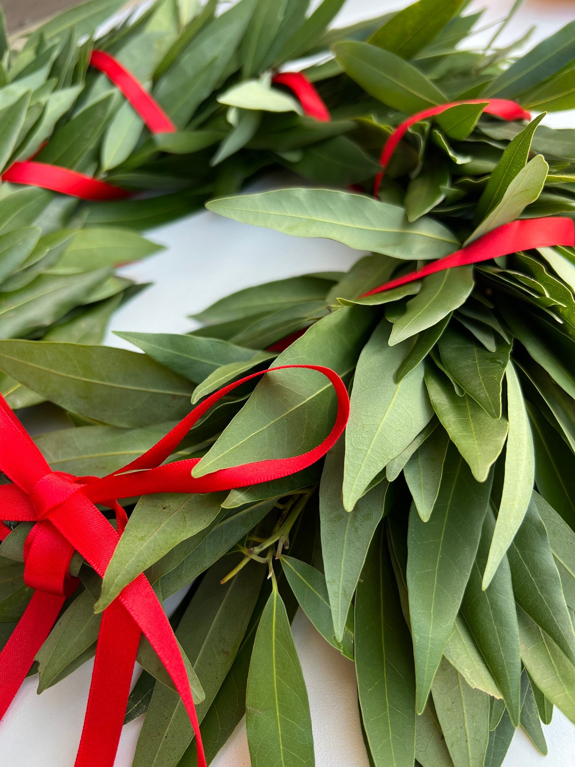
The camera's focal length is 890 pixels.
What's the camera's distance to the ribbon loop @ <48, 561>? Roughly is fine.
Answer:
approx. 26 cm
What's the z-distance of the ribbon knot @ <52, 492> from the camera? Roughly is fine.
Answer:
approx. 26 cm
So how far away from us is the point at <76, 72> in this picture? Roughly is fine.
Answer:
approx. 37 cm
Tell me the distance from the camera to the point at <149, 284>. Roughly is fine.
Answer:
approx. 36 cm
Is the green leaf @ <444, 563> less than 12 cm away from where the picture was taken? (yes/no)
Answer:
no
What is the depth value of the point at <160, 101>? Roughly is fine.
Answer:
approx. 38 cm
